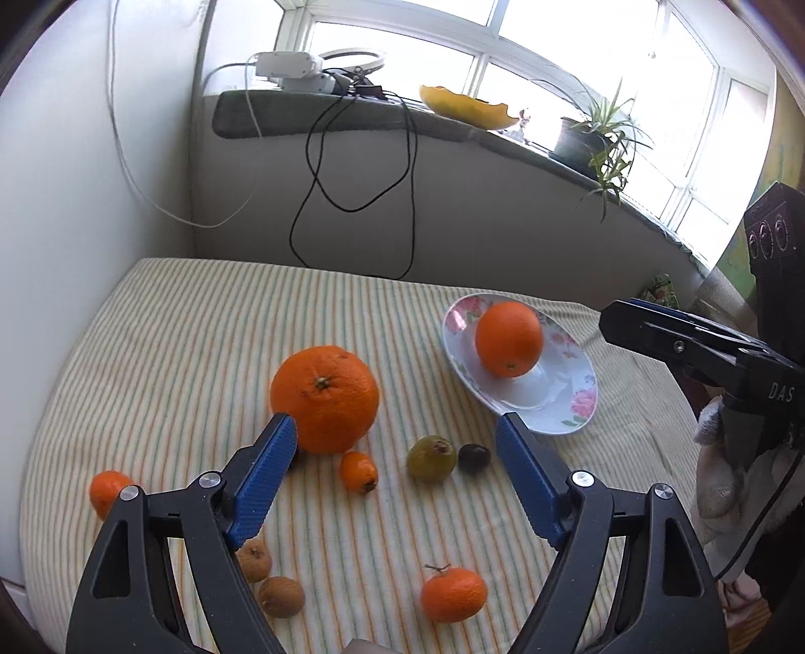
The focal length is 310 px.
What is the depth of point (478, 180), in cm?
49.0
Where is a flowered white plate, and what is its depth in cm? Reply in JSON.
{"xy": [554, 398], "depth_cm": 27.6}
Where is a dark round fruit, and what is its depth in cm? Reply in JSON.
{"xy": [473, 457], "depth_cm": 20.6}
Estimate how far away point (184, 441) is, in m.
0.170
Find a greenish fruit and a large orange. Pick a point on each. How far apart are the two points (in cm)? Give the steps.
Greenish fruit: at (431, 457), depth ≈ 19.0 cm
Large orange: at (322, 387), depth ≈ 17.9 cm
Difference across the image ≈ 8.3 cm
Depth difference = 19.0 - 17.9 = 1.1 cm
Total distance = √(difference across the image² + depth difference²) = √(8.3² + 1.1²) = 8.4 cm
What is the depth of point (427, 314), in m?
0.336
